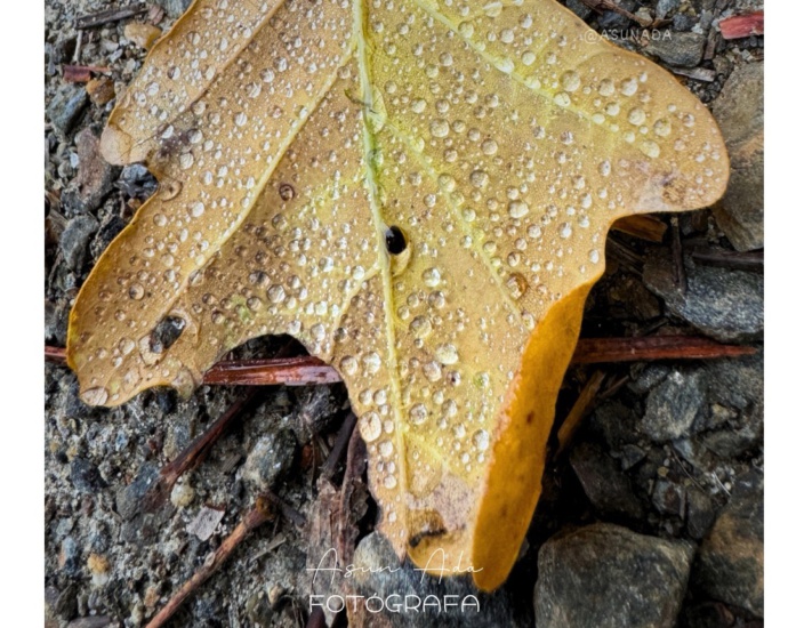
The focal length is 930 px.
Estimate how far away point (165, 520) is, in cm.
13.4
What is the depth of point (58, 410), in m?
0.140
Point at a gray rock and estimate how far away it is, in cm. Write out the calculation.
Position in the image: (744, 155)
Edge pixels: (744, 64), (744, 249)
Size in the image = 249 - 64 = 185 px
Real size ≈ 2.4 cm
Depth = focal length × real size / size in the image = 930 × 2.4 / 185 = 12.1 cm
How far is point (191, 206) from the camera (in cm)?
12.0
